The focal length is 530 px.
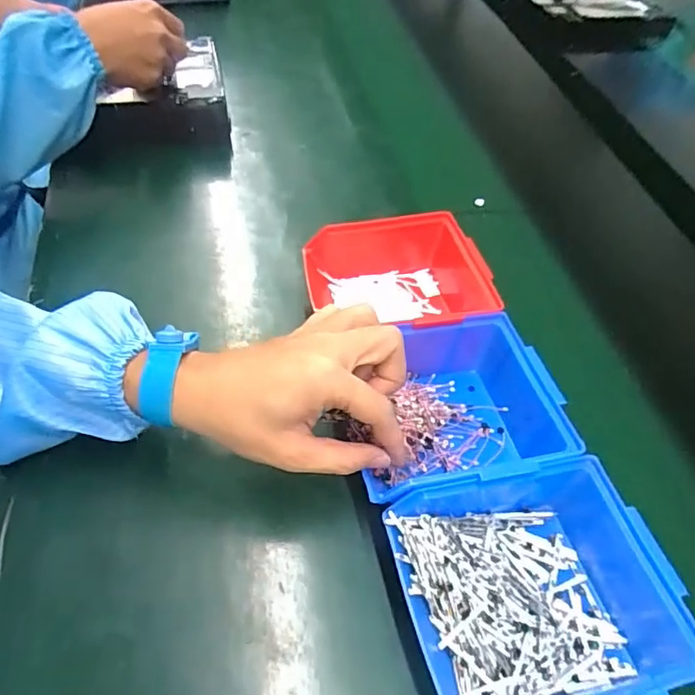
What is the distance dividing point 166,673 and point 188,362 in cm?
17.9

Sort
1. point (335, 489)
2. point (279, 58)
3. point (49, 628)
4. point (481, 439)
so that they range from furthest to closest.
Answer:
point (279, 58)
point (481, 439)
point (335, 489)
point (49, 628)

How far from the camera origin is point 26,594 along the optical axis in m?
0.302

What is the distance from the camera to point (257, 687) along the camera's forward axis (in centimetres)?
29.4

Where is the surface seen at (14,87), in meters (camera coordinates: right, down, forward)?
(-0.280, -0.217, 0.420)

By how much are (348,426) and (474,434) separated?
0.359 feet

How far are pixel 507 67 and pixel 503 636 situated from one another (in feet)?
3.627

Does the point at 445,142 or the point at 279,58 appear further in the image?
the point at 279,58

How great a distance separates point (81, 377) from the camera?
0.957 ft

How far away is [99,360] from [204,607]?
0.543ft

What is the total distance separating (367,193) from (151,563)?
42.8 cm

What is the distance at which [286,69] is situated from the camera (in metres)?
0.710

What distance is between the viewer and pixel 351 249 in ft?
1.553

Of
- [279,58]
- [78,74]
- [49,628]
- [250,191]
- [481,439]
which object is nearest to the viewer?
[49,628]

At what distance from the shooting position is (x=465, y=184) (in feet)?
2.046

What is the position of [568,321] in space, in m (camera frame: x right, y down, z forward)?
(0.234, -0.027, 0.604)

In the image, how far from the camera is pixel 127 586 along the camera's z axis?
317mm

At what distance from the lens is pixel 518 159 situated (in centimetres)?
130.1

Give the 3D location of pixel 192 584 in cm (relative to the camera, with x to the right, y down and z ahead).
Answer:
(-9.9, 15.0, 32.4)

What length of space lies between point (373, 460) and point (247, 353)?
0.328ft

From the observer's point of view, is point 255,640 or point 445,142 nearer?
point 255,640

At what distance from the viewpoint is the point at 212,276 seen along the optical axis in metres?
0.488

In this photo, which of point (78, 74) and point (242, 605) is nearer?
point (242, 605)
